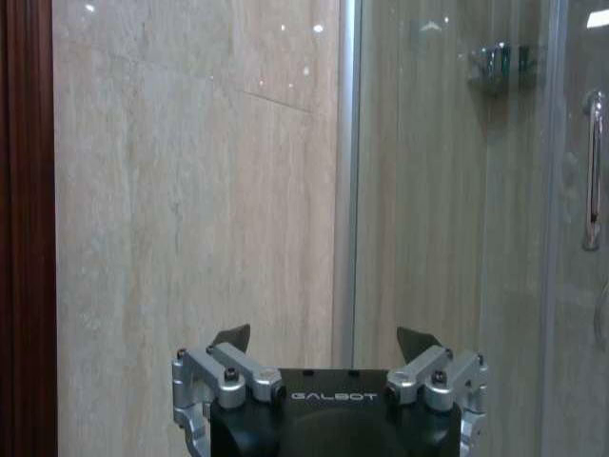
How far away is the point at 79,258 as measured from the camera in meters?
0.407

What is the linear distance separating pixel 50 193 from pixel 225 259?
0.244 metres

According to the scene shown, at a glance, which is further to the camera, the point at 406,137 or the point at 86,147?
the point at 406,137

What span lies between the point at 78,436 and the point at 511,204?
66.0 centimetres

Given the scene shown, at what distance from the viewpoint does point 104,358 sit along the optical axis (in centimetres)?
42.9

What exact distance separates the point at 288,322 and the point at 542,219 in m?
0.445

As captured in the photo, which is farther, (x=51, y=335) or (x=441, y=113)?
(x=441, y=113)

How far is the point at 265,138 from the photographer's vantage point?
57.3 centimetres

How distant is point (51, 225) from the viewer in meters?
0.373

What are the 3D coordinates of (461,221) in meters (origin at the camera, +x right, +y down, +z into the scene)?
(0.257, -0.015, 0.509)

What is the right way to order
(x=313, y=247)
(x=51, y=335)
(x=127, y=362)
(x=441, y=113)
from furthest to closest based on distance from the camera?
(x=313, y=247)
(x=441, y=113)
(x=127, y=362)
(x=51, y=335)

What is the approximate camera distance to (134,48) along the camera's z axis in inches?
17.10

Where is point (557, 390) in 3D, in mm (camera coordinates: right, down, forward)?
(338, 159, 413)

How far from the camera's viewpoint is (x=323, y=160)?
2.184 feet

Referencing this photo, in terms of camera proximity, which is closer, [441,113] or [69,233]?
[69,233]

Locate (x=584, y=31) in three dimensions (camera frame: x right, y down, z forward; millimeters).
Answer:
(359, -195, 396)

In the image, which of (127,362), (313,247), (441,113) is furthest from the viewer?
(313,247)

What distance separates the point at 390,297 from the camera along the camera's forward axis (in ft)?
1.995

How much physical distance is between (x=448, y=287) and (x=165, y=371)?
0.475 metres

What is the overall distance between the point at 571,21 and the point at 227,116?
19.72 inches

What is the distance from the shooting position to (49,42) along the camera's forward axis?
364 mm

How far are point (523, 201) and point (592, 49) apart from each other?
0.524ft

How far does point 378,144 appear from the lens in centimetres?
63.9
